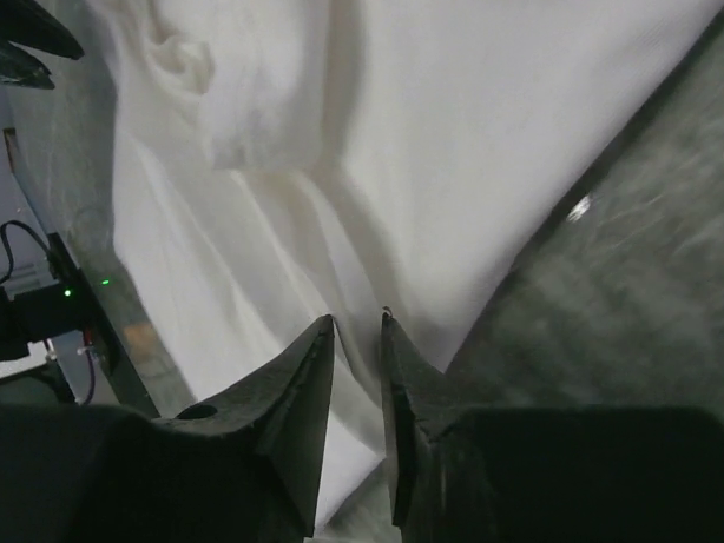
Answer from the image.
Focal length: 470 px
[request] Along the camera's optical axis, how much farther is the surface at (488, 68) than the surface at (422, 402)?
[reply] 28mm
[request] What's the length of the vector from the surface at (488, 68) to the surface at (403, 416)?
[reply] 82mm
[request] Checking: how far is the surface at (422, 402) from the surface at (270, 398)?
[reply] 27mm
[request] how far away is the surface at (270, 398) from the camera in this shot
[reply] 84mm
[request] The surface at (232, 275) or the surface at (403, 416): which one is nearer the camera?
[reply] the surface at (403, 416)
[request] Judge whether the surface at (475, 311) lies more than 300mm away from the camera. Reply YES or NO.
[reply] NO
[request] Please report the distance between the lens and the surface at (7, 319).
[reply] 522mm
